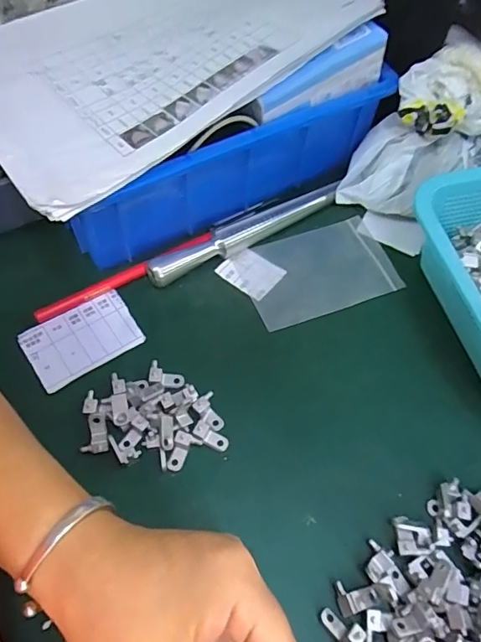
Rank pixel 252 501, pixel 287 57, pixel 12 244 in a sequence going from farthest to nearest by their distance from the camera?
1. pixel 12 244
2. pixel 287 57
3. pixel 252 501

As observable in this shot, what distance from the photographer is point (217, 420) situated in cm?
32.8

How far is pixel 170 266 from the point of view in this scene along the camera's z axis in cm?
37.4

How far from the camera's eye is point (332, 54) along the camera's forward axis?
0.357 m

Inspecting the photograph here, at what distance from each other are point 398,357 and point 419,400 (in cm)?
3.5

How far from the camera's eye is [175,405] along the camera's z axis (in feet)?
1.064

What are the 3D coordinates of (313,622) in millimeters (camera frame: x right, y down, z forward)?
(41, 167, 270)

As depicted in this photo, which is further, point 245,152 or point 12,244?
point 12,244

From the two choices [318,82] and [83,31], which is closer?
[318,82]

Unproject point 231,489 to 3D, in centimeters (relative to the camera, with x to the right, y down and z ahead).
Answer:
(-0.6, 10.7, 30.8)

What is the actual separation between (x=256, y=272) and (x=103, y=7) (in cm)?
27.8

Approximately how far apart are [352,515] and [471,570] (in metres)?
0.072

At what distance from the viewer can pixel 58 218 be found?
1.000 ft

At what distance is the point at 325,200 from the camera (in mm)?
426

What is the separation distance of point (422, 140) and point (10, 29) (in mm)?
359

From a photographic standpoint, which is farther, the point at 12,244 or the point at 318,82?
the point at 12,244

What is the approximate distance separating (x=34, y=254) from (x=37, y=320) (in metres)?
0.069

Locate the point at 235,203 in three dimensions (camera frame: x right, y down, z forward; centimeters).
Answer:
(-0.5, -9.8, 40.5)

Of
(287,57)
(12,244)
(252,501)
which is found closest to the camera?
(252,501)

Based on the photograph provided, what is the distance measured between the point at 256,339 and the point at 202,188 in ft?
0.399

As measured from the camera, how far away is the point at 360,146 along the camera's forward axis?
1.390ft

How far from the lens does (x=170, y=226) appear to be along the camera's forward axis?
1.297 feet

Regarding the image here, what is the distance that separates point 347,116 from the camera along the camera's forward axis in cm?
39.4
